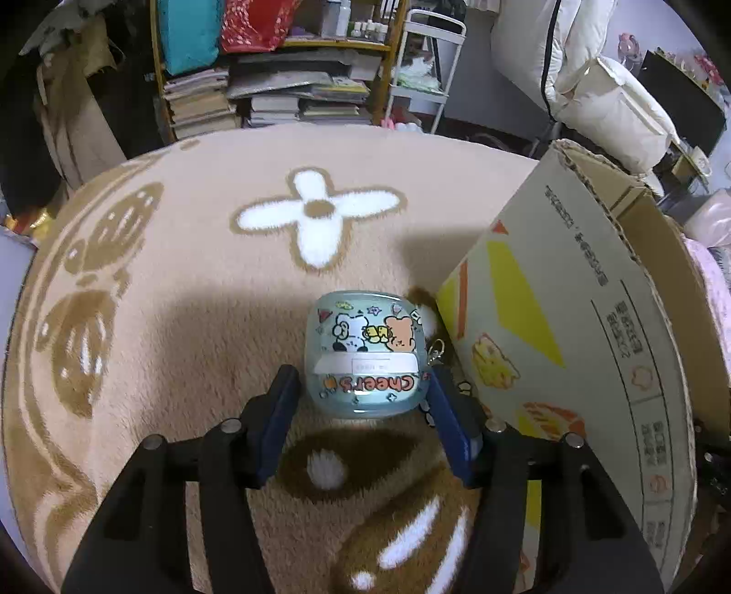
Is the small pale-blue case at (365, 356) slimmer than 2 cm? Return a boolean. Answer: false
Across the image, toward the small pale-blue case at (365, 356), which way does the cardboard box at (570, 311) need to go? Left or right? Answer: left
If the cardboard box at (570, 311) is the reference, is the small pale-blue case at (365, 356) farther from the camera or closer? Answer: farther
